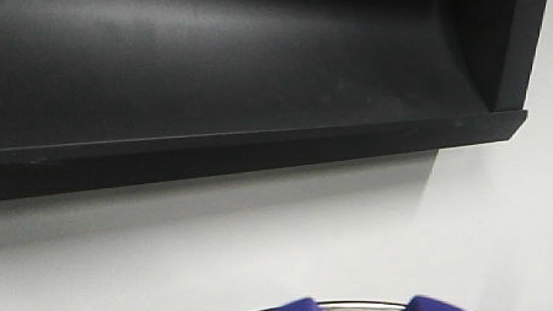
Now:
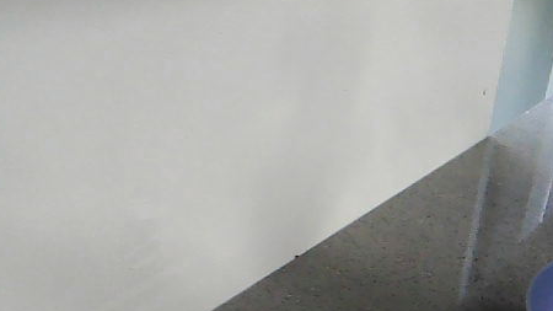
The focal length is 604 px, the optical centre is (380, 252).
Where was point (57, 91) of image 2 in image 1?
[292, 295]
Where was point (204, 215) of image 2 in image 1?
out of view
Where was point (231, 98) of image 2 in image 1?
[400, 297]
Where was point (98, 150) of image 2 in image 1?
out of view
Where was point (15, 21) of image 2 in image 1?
[278, 253]
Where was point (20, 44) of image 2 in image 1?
[278, 266]
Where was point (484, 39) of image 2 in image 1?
out of view
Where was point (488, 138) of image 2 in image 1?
out of view
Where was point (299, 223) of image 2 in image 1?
out of view
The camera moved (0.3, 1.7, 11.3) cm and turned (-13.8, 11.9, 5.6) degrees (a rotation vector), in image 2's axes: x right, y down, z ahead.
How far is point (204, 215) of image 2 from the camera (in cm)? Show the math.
In image 1: out of view, so can't triangulate
Depth ≈ 41.0 cm
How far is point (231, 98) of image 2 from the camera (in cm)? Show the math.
In image 1: (400, 297)
Lens distortion: small
Without the rotation = (400, 297) rotated by (13.8, -11.9, -5.6) degrees = (270, 154)
Disparity in y = 154 - 98 = 56 px
Pixels from centre = 154 - 252 = -98 px
Depth = (focal length · move down - pixels from centre · move ahead) / disparity = (604 · 1.7 - (-98) · 11.3) / 56 = (1026.8 - (-1107.4)) / 56 = 2134.2 / 56 = 38.1 cm
